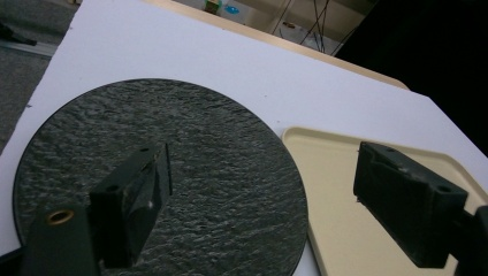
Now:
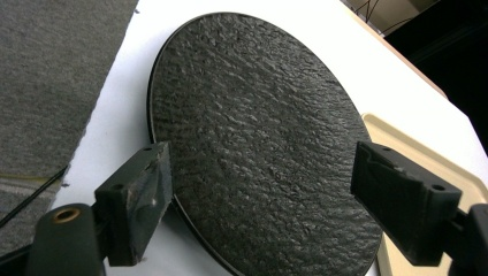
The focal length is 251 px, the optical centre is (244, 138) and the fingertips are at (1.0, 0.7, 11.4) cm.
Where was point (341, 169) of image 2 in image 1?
[259, 189]
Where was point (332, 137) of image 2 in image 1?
[247, 161]
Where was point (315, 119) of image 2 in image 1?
[227, 148]
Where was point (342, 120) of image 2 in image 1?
[256, 142]
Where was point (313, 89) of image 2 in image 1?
[221, 122]
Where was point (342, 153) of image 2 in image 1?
[260, 173]
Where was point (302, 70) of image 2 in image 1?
[206, 109]
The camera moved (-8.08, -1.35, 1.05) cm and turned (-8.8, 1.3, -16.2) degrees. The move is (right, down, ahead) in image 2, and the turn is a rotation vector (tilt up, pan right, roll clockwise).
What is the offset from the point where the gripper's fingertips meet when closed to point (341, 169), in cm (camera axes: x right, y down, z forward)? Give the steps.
In image 1: (259, 189)
Lens distortion: small
Corrected for the turn = (259, 189) rotated by (8.8, -1.3, 16.2) degrees = (244, 152)
Parallax in x = 244 − 341 = -97 px
Pixels from centre = 244 − 244 = 0 px
Depth = (focal length × move right − pixels from centre × move ahead) / parallax = (251 × (-8.08) − 0 × 1.05) / (-97) = (-2028.08 − 0) / (-97) = -2028.08 / (-97) = 20.9 cm
Right of the camera = (x − centre x) × depth / focal length = (341 − 244) × 20.9 / 251 = 8.1 cm
Down from the camera = (y − centre y) × depth / focal length = (169 − 138) × 20.9 / 251 = 2.6 cm
Offset = (right, down, depth) − fingertips = (8.1, 2.6, 20.9) − (1.0, 0.7, 11.4) = (7.1, 1.9, 9.5) cm
Between the fingers? no
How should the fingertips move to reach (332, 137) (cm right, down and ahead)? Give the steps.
In image 1: (247, 161)
Lens distortion: small
Corrected for the turn = (247, 161) rotated by (8.8, -1.3, 16.2) degrees = (240, 122)
Parallax in x = 240 − 332 = -92 px
Pixels from centre = 240 − 244 = -4 px
Depth = (focal length × move right − pixels from centre × move ahead) / parallax = (251 × (-8.08) − (-4) × 1.05) / (-92) = (-2028.08 − (-4.2)) / (-92) = -2023.88 / (-92) = 22.0 cm
Right of the camera = (x − centre x) × depth / focal length = (332 − 244) × 22.0 / 251 = 7.7 cm
Down from the camera = (y − centre y) × depth / focal length = (137 − 138) × 22.0 / 251 = -0.1 cm
Offset = (right, down, depth) − fingertips = (7.7, -0.1, 22.0) − (1.0, 0.7, 11.4) = (6.7, -0.8, 10.6) cm
Between the fingers? no
